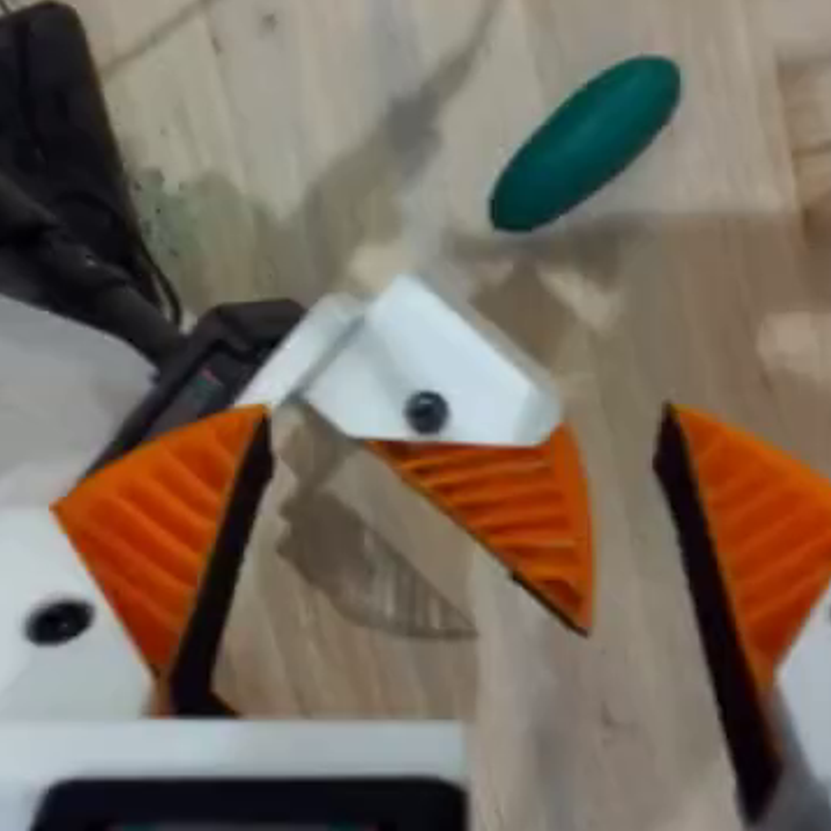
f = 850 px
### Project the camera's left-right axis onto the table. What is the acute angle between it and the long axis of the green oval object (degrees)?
44

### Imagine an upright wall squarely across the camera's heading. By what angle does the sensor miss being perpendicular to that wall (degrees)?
19

